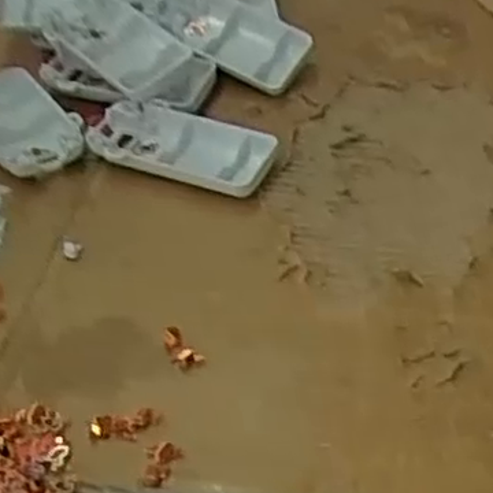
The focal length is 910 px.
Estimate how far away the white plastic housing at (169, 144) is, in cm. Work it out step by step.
Endpoints: (90, 125), (268, 174)
Real size ≈ 9.9 cm
Apparent size = √((268 − 90)² + (174 − 125)²) = 185 px
Distance = focal length × real size / apparent size = 910 × 9.9 / 185 = 48.7 cm
